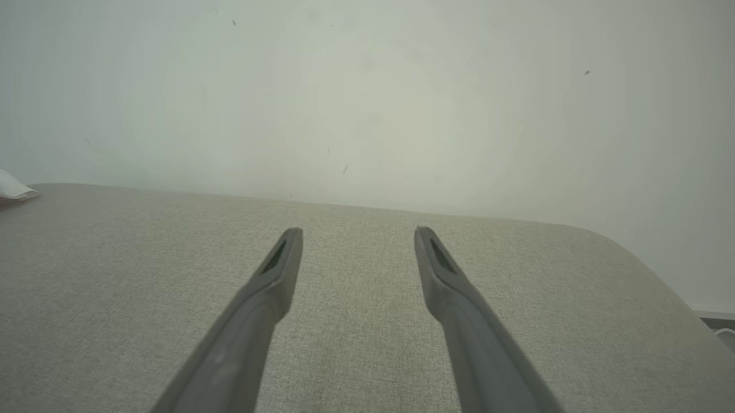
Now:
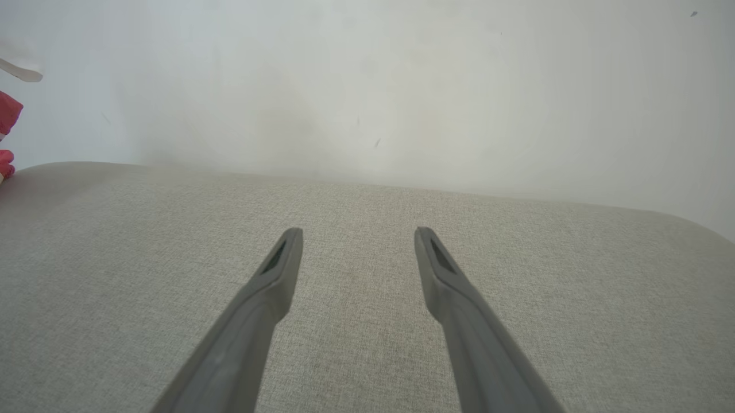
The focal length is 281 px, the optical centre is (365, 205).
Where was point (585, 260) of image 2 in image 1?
[500, 261]
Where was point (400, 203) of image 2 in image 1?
[362, 220]
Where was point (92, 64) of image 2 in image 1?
[81, 93]
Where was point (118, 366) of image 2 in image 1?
[135, 345]
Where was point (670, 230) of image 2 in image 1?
[572, 239]
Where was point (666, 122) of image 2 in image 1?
[574, 154]
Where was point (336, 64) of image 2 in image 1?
[310, 104]
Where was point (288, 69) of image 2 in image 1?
[268, 106]
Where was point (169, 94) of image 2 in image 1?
[156, 123]
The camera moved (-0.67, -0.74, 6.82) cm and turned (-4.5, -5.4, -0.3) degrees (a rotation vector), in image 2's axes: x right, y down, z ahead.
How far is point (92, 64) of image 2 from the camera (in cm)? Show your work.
In image 1: (81, 93)
Lens distortion: too large to triangulate
Depth ≈ 47.6 cm
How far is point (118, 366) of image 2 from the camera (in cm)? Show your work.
In image 1: (135, 345)
Lens distortion: too large to triangulate
Depth ≈ 15.7 cm
